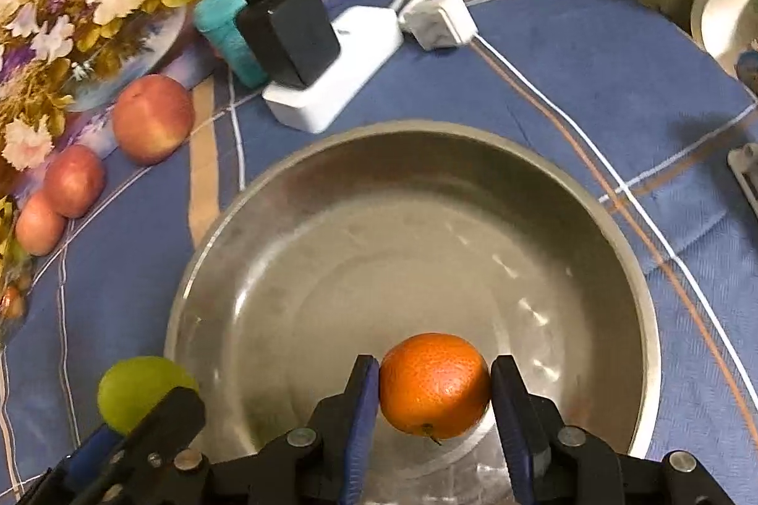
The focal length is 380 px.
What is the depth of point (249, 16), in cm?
16.6
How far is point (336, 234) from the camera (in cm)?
20.8
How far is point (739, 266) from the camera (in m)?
0.17
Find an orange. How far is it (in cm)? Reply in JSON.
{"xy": [435, 384], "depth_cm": 10.8}
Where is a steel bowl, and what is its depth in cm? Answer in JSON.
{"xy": [284, 191], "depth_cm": 19.8}
